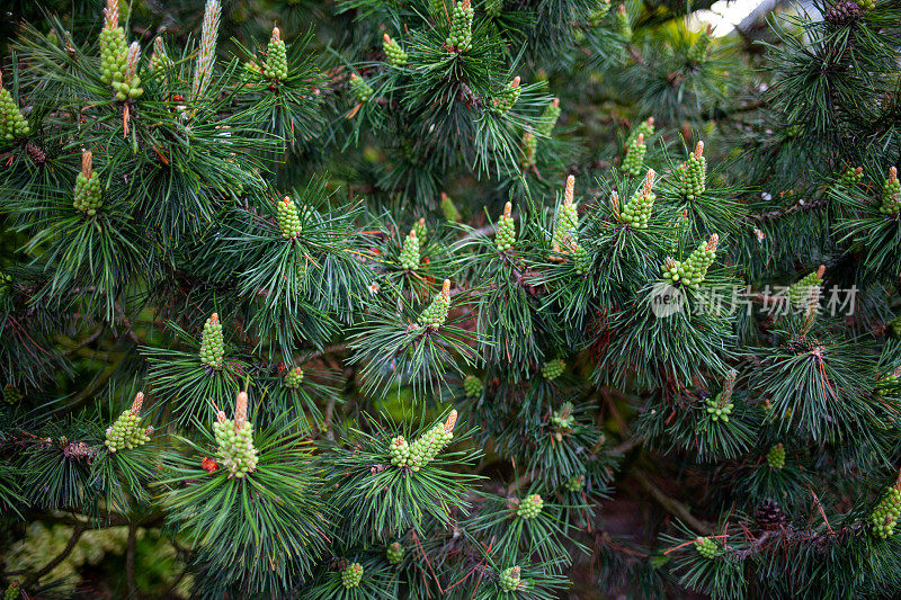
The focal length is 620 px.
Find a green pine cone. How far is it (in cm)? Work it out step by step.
Position in the image: (235, 447)
Edge pixels: (226, 419), (244, 475)
Apparent size = √((244 − 226)² + (475 − 419)²) = 59 px
Actual size ≈ 4.0 cm
Depth = focal length × actual size ÷ apparent size = 620 × 4.0 ÷ 59 = 42.0 cm
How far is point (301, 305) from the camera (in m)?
0.509
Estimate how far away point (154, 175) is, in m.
0.466
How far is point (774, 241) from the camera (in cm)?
61.9
